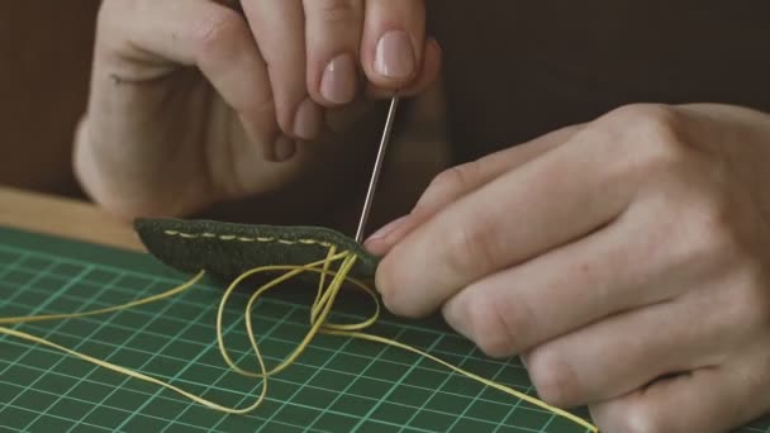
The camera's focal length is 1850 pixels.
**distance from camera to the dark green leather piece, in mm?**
~473 mm.

